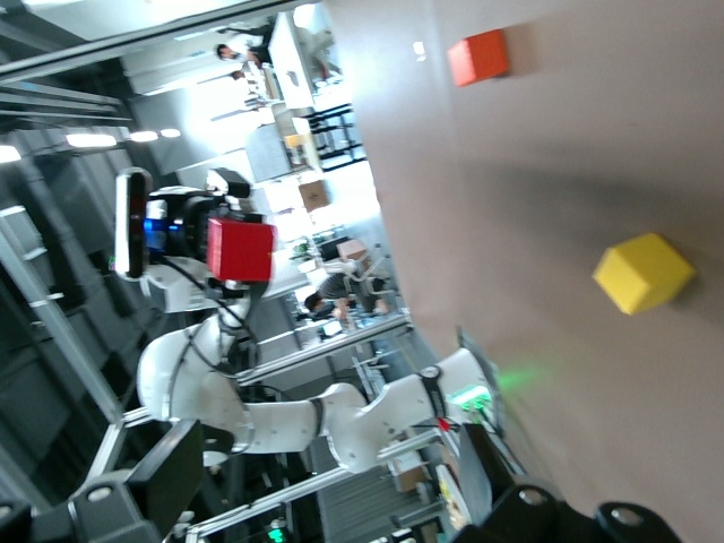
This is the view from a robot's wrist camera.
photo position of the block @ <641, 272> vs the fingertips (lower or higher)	higher
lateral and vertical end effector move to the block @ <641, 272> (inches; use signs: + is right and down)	[10.2, -1.4]
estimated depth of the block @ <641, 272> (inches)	15.1
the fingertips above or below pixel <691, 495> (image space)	above
